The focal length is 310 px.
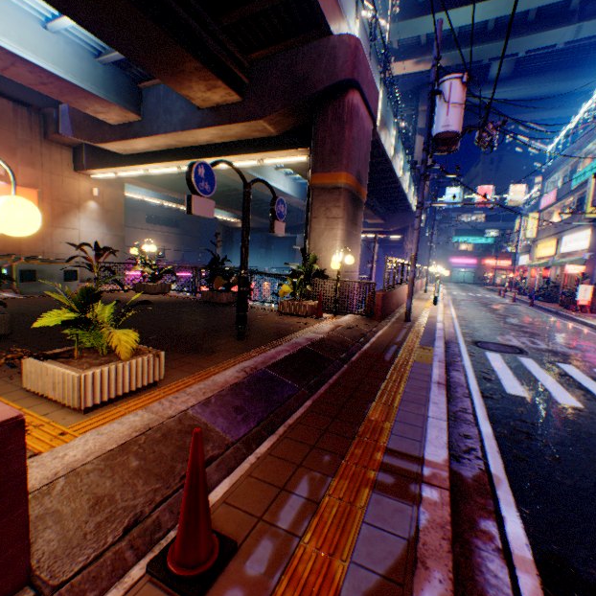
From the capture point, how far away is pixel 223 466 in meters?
2.74

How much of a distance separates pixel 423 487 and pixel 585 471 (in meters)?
2.23

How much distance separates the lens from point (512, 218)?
6202cm

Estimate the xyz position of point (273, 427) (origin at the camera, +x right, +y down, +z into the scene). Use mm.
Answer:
(-276, 1467, 3466)

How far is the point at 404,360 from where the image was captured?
6356 millimetres

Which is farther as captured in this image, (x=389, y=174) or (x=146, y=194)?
(x=146, y=194)

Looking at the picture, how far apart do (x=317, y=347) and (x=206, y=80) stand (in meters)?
10.1

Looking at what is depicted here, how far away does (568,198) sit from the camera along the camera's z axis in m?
24.2

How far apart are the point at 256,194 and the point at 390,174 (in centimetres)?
1646

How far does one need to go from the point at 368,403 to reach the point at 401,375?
1526 mm

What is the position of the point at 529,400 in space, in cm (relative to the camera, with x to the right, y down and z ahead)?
(399, 176, 527)

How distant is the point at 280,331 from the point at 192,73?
30.0 ft

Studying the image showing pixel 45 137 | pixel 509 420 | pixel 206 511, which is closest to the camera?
pixel 206 511

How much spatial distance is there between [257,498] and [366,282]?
27.4 feet

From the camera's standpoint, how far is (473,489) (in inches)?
117

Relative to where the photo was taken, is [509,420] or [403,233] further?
[403,233]

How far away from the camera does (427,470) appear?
2894mm

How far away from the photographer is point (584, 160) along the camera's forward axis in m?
23.3

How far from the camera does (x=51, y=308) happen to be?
854 cm

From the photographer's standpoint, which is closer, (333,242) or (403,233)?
(333,242)

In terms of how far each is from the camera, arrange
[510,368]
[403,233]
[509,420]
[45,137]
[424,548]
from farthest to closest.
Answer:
[403,233], [45,137], [510,368], [509,420], [424,548]

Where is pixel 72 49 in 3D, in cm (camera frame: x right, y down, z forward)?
(-814, -898, 1111)

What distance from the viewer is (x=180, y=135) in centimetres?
1330
